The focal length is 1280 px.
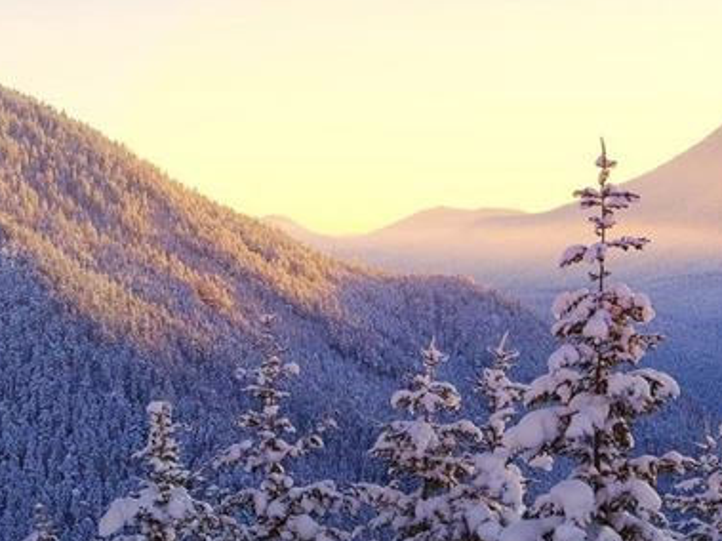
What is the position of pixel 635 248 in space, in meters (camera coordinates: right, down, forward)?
(3.46, -0.27, 16.41)

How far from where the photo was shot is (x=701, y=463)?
66.0 ft

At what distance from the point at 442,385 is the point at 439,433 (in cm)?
79

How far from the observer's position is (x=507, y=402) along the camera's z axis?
19.6 meters

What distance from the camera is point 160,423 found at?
16.8 metres

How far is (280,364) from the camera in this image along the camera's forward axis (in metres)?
21.8

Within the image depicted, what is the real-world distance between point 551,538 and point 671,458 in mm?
2004

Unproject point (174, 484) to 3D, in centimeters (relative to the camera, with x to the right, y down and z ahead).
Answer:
(-246, 282, 1666)

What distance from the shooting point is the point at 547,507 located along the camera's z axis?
14.9 metres

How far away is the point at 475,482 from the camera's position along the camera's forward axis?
62.1ft

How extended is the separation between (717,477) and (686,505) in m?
1.08

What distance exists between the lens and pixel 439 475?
64.1 feet

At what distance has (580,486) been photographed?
14616 mm

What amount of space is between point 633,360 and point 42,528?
20389 mm

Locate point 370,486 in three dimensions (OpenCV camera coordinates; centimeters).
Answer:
(14, 346, 2041)

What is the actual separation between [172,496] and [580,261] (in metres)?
5.95

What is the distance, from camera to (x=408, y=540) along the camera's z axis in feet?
64.1

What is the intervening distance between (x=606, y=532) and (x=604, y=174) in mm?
4318
